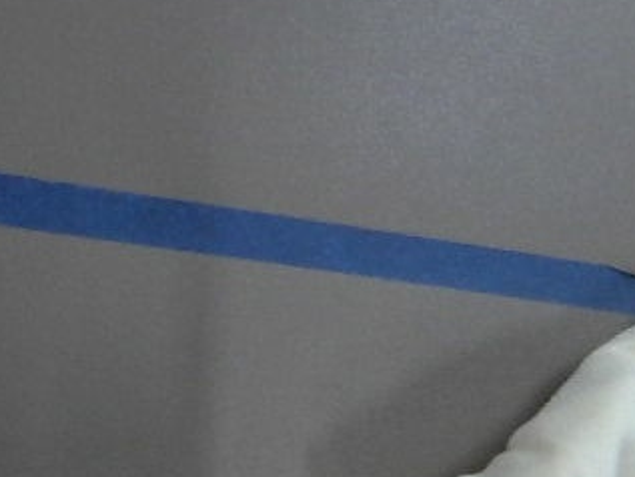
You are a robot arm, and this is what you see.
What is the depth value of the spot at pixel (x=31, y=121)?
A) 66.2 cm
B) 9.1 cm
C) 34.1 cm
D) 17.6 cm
D)
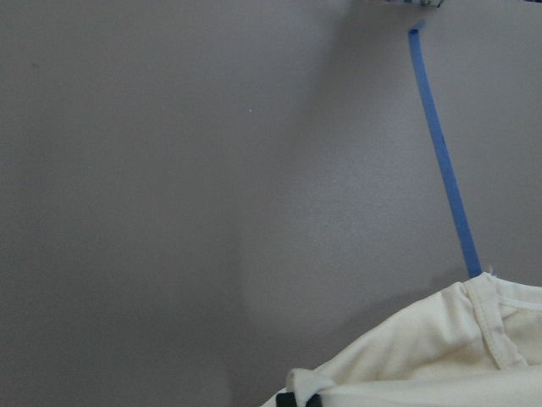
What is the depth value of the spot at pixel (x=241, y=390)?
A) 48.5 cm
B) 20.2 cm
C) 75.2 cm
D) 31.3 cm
B)
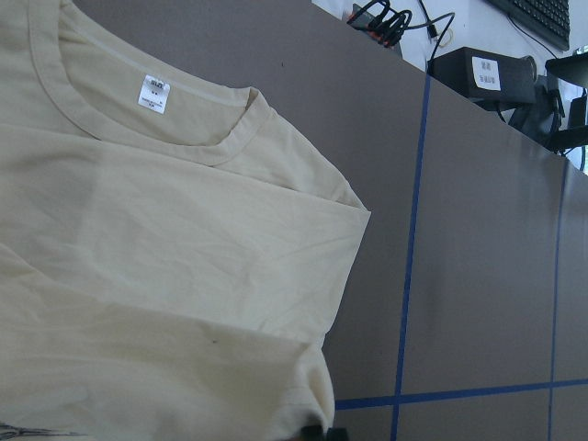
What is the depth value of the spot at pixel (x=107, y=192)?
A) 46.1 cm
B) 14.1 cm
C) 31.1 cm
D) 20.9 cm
C)
